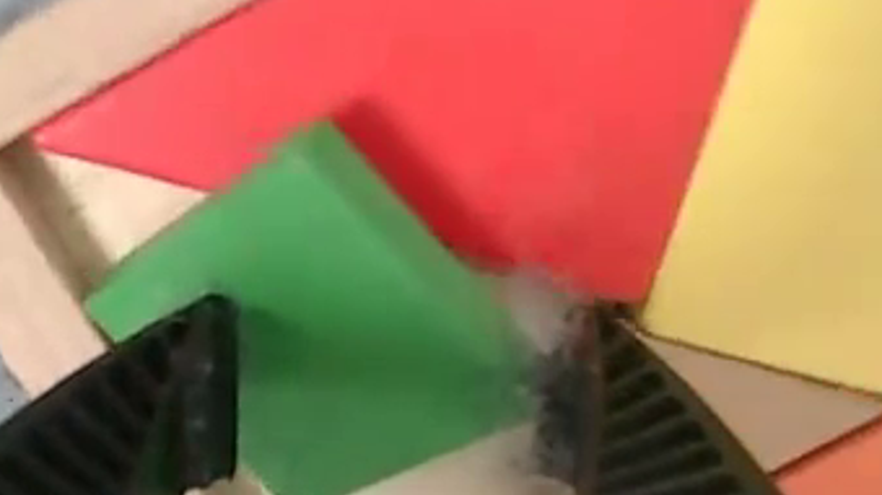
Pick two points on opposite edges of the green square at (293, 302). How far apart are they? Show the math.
Real span ≈ 3.9 cm
Edges: (197, 208), (447, 453)
Span in the image = √((447 - 197)² + (453 - 208)²) = 350 px
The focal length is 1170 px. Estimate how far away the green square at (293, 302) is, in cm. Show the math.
Depth = focal length × real span / span in the image = 1170 × 3.9 / 350 = 13.0 cm
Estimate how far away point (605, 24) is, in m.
0.124
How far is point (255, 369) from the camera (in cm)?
12.9
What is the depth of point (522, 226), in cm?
13.0
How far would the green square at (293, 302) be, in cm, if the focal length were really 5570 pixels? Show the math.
Depth = focal length × real span / span in the image = 5570 × 3.9 / 350 = 62.1 cm
